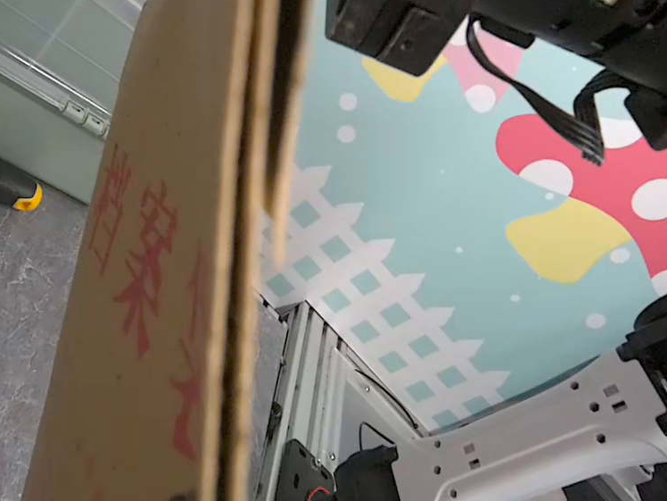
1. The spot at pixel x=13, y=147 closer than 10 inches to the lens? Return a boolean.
False
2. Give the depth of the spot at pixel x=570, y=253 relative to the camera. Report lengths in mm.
Approx. 775 millimeters.
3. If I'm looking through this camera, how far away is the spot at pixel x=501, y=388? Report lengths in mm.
Approx. 892 millimeters.
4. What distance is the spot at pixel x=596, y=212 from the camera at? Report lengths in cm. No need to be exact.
Approx. 75 centimeters.
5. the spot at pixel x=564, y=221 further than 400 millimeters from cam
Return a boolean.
True
